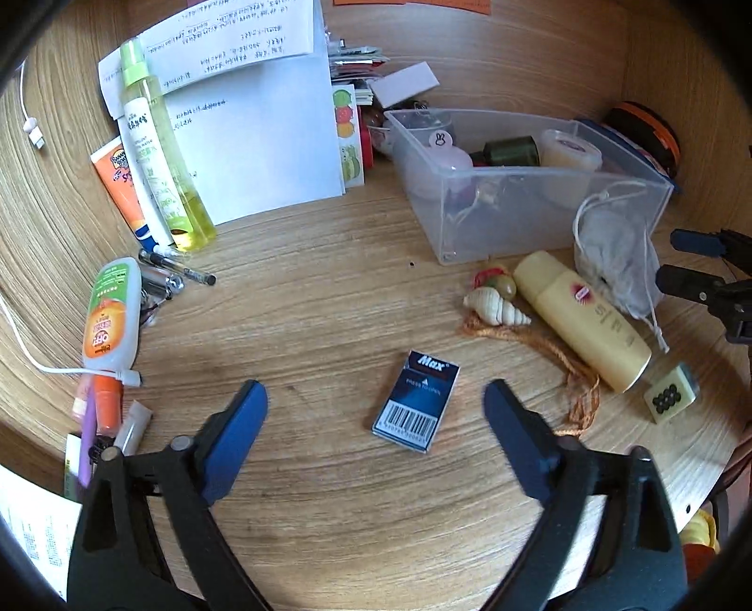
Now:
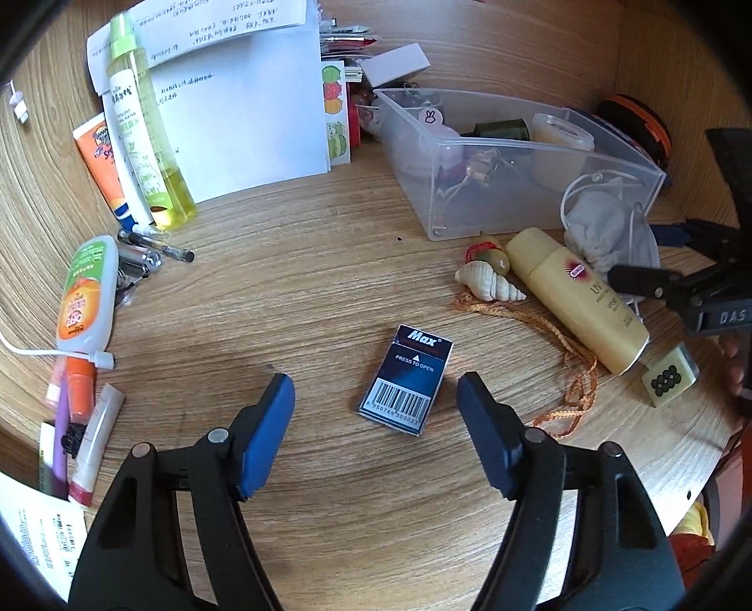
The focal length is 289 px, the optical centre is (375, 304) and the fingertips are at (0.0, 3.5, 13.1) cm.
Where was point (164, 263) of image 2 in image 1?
[186, 286]
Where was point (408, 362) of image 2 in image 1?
[418, 385]
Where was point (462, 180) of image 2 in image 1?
[472, 203]
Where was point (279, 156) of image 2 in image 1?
[294, 180]
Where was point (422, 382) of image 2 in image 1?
[430, 404]
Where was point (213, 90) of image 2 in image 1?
[227, 115]
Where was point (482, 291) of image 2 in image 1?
[489, 316]
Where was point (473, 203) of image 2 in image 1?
[482, 226]
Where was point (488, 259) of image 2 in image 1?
[495, 285]
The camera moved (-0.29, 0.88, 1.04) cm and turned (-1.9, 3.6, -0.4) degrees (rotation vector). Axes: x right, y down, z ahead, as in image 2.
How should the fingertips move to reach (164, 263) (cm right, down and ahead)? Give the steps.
Match in image 1: (186, 286)
Lens distortion: too large to triangulate
Depth by eye ≈ 18.0 cm
Right of the camera ≈ -16.5 cm
Down from the camera ≈ -3.1 cm
Offset = (right, down, depth) - fingertips = (-16.5, -3.1, 18.0) - (0.0, 3.5, 13.1) = (-16.5, -6.6, 4.9) cm
Would closing now pinch that exact spot? no
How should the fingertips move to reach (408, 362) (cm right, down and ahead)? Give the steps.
Match in image 1: (418, 385)
Lens distortion: too large to triangulate
Depth by eye ≈ 12.2 cm
Right of the camera = (x - centre x) · depth / focal length = (408 - 375) · 12.2 / 289 = 1.4 cm
Down from the camera = (y - centre y) · depth / focal length = (362 - 304) · 12.2 / 289 = 2.4 cm
Offset = (right, down, depth) - fingertips = (1.4, 2.4, 12.2) - (0.0, 3.5, 13.1) = (1.4, -1.1, -0.9) cm
Would closing now pinch that exact spot? maybe
